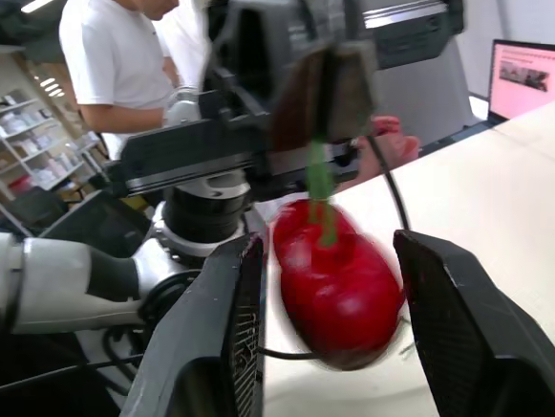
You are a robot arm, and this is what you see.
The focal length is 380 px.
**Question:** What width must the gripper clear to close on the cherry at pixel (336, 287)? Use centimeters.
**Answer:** Around 2.5 cm, I'd say.

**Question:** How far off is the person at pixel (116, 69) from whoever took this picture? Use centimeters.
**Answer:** That's 93.2 cm.

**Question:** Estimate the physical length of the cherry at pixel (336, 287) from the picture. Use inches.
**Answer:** I make the cherry at pixel (336, 287) about 1.6 in.

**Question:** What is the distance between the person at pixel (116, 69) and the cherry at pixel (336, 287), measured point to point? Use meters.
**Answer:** approx 1.046 m

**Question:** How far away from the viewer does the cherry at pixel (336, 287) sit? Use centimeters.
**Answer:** About 7.9 cm from the camera.

